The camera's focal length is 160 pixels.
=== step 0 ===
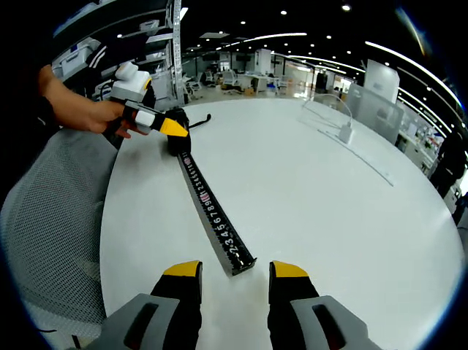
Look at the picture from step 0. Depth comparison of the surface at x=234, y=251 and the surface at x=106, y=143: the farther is the surface at x=106, y=143.
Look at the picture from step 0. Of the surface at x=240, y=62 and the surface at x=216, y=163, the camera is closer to the surface at x=216, y=163.
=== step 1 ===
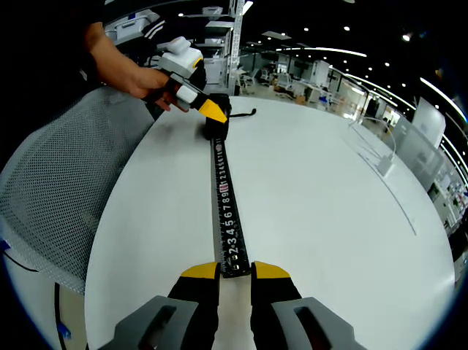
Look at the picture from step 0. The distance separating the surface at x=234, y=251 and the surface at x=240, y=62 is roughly 5924 mm.
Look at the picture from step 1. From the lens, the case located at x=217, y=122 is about 265 mm away.
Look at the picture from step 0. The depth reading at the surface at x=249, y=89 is 3784 mm.
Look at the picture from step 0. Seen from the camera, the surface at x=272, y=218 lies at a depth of 186 mm.
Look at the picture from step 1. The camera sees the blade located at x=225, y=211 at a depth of 165 mm.
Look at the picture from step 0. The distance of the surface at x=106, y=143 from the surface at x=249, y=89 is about 4450 mm.
